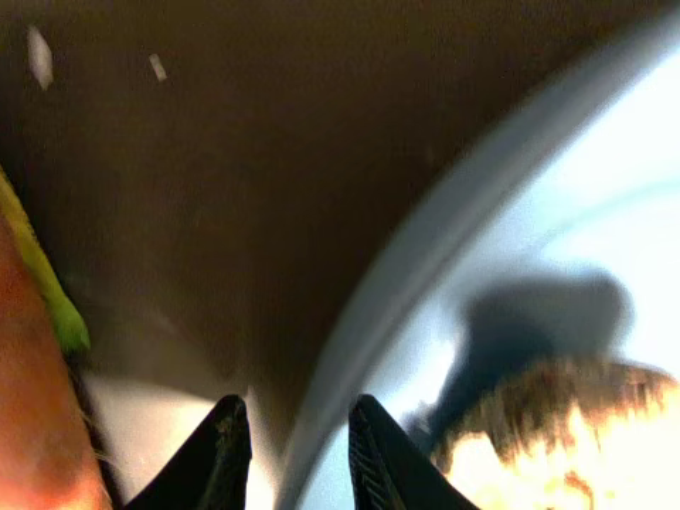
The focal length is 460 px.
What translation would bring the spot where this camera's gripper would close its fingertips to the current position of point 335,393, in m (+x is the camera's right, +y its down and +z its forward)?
(0.008, -0.004, 0.007)

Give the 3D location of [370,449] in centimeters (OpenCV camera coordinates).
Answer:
(0.5, 3.1, 7.3)

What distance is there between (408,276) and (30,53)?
8.0cm

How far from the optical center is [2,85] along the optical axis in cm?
7.3

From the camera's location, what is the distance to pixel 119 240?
0.085 m

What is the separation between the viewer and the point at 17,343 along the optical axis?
0.234 feet

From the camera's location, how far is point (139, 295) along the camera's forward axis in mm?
89

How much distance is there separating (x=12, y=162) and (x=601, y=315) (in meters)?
0.120

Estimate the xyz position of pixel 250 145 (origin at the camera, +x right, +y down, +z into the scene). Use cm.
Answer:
(-1.7, -2.0, 8.5)

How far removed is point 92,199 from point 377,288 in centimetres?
5.8

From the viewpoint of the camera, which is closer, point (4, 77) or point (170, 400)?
point (4, 77)

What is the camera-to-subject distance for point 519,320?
100mm

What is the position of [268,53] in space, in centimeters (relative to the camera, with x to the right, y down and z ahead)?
(-1.3, -3.6, 8.0)

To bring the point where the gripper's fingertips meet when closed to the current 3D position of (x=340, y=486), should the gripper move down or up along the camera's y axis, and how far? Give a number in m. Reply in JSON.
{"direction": "down", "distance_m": 0.020}

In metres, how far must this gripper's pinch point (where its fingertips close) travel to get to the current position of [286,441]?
0.016

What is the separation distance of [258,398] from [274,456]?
0.017 metres

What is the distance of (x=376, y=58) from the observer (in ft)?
0.277

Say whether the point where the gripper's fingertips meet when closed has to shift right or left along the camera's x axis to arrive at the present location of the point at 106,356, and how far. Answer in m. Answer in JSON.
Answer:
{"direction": "left", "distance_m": 0.039}

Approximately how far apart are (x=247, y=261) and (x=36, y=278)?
0.128ft

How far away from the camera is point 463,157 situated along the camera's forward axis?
0.302ft

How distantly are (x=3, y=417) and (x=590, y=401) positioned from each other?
10.3 cm

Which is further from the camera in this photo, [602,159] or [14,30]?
[602,159]

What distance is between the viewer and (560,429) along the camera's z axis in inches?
3.48

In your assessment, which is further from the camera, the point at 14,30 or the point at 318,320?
the point at 318,320

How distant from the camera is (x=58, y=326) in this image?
84 millimetres
